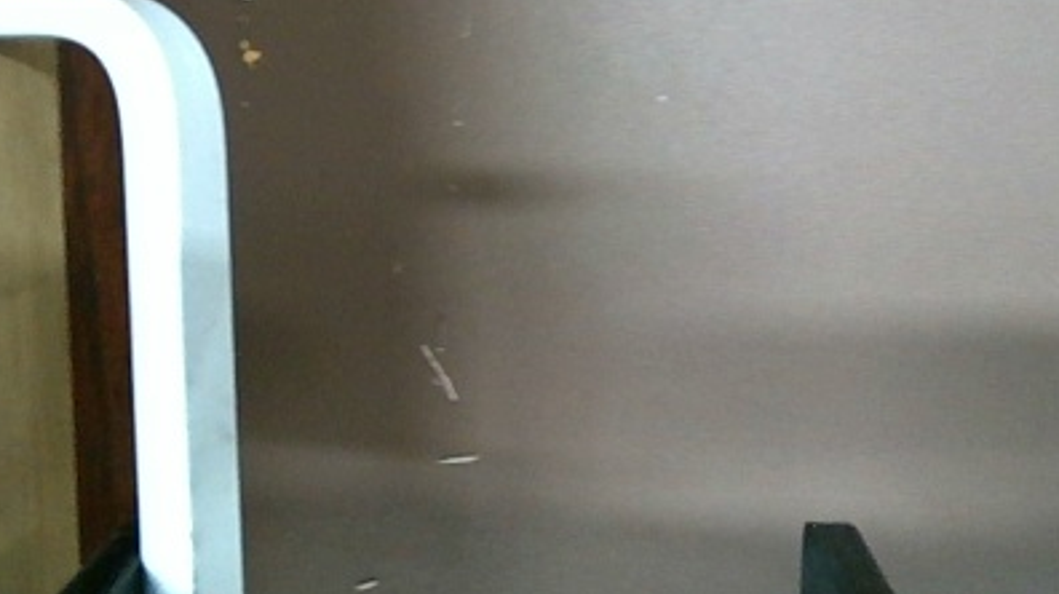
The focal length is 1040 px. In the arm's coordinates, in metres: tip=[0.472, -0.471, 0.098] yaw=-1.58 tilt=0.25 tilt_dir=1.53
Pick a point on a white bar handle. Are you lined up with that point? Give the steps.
White bar handle: pixel (156, 62)
Spot straight below the gripper: (629, 360)
Error right in the picture ≈ -0.033 m
Error up in the picture ≈ 0.077 m
Picture right, in the arm's axes = (cos(yaw), sin(yaw)) = (cos(-1.58), sin(-1.58)) = (-0.009, -1.000)
Picture up, in the arm's axes = (-sin(yaw), cos(yaw)) = (1.000, -0.009)
Move = error right · picture right + error up · picture up = -0.033 · (-0.009, -1.000) + 0.077 · (1.000, -0.009) = (0.077, 0.032) m
Target = tip + move = (0.472, -0.471) + (0.077, 0.032) = (0.549, -0.439) m
Distance to move = √(0.077² + 0.032²) = 0.083 m
Lined up (within 0.02 m)? 0.083 ≥ 0.02, so no
